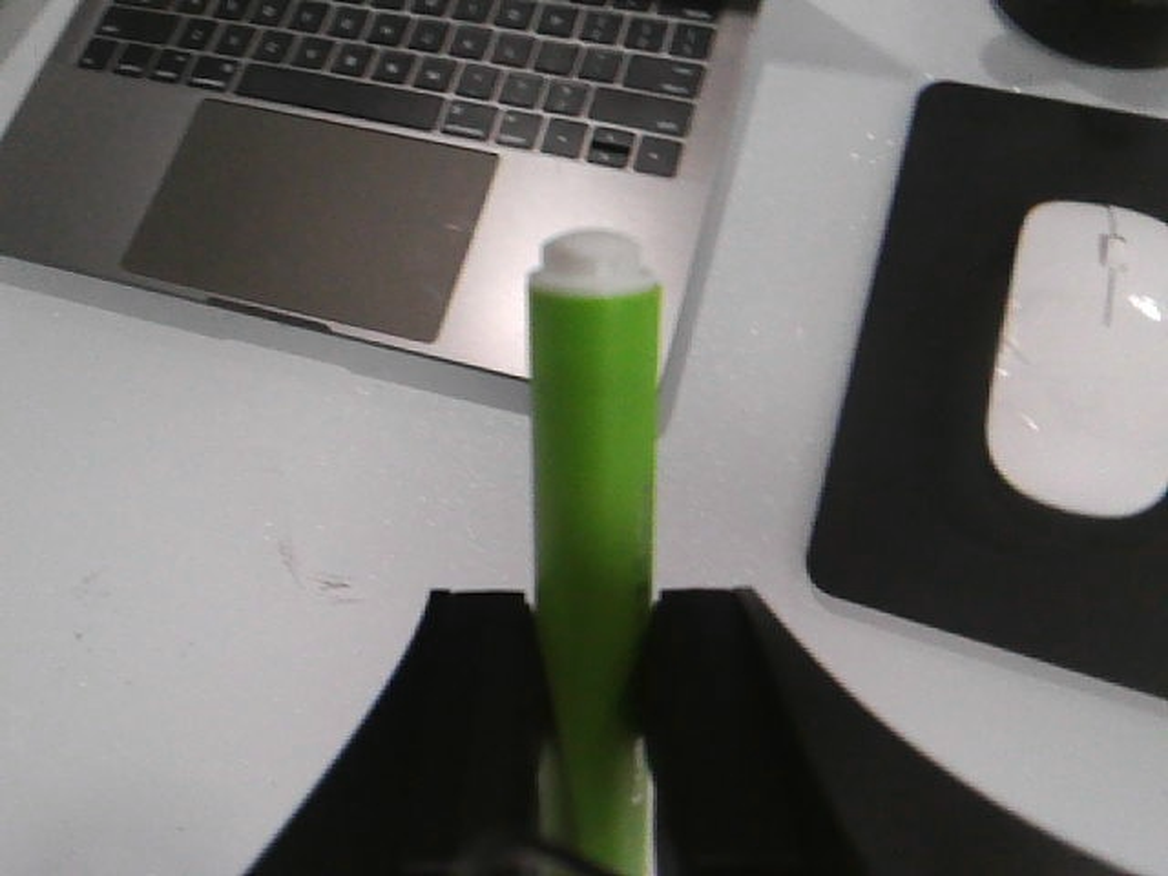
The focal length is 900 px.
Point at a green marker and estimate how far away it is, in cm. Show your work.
Location: (594, 550)
Edges: (535, 552), (652, 552)
Apparent size = 652 − 535 = 117 px
Real size ≈ 1.4 cm
Distance from the camera = focal length × real size ÷ apparent size = 900 × 1.4 ÷ 117 = 10.8 cm
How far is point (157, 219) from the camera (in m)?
0.37
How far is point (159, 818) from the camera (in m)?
0.29
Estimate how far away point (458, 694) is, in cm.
9.2
